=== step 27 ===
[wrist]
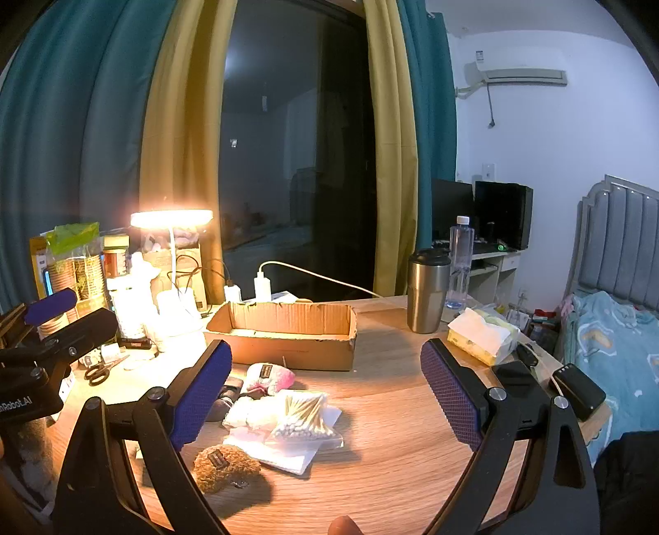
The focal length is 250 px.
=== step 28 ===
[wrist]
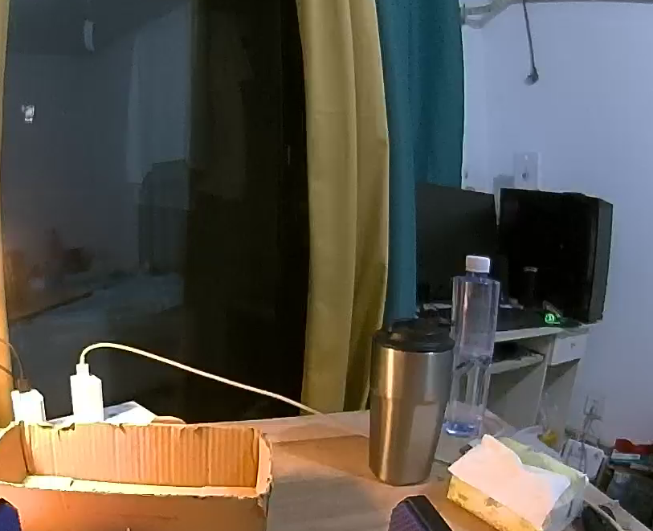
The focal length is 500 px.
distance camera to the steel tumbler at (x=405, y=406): 48.1cm
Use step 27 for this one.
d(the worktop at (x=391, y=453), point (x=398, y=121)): 110.0cm
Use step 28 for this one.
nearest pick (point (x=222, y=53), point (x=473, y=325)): point (x=473, y=325)
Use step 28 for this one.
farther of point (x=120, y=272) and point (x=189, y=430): point (x=120, y=272)
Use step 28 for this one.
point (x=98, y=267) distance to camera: 93.8cm
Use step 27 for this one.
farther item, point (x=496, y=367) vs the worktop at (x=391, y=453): point (x=496, y=367)
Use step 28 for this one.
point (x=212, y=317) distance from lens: 112.9cm
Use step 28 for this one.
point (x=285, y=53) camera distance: 125.7cm
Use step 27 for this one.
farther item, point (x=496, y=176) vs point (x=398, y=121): point (x=496, y=176)
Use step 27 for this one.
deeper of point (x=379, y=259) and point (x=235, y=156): point (x=379, y=259)
